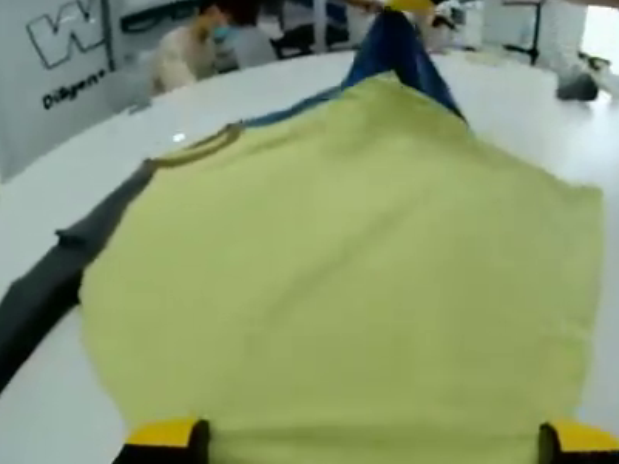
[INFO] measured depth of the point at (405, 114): 32.0cm
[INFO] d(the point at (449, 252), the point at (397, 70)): 23.4cm
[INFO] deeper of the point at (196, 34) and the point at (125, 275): the point at (196, 34)
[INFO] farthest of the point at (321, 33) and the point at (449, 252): the point at (321, 33)
